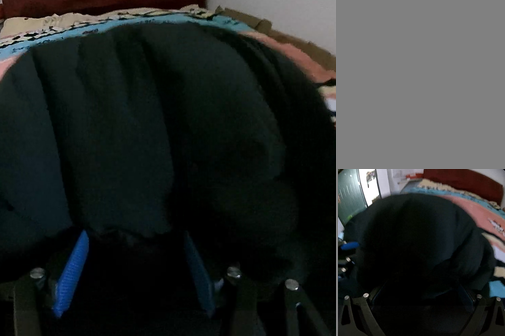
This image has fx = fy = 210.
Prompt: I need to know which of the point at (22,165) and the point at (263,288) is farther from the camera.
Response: The point at (22,165)

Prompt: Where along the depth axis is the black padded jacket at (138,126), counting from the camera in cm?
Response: 11.7 centimetres

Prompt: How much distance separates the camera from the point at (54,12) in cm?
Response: 94.1 centimetres

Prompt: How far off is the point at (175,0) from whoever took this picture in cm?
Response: 117.8 centimetres

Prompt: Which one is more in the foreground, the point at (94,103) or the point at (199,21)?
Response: The point at (94,103)

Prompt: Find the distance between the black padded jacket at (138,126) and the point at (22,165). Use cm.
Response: 7.2 centimetres

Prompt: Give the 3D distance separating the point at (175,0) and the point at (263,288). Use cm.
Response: 169.5 centimetres

